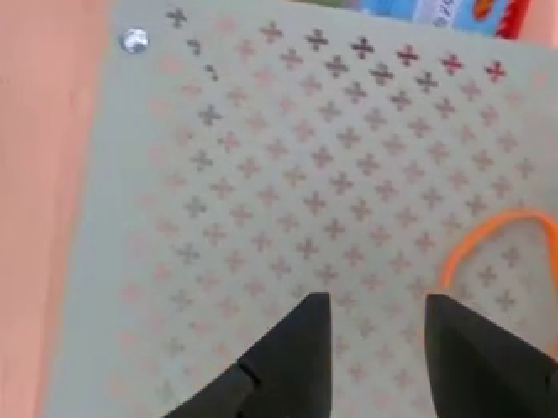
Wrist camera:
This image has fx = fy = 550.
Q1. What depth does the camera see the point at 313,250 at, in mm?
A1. 187 millimetres

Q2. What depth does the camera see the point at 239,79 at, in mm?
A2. 190 millimetres

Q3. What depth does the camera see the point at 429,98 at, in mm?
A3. 188 millimetres

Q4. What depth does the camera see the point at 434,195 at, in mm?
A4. 187 millimetres

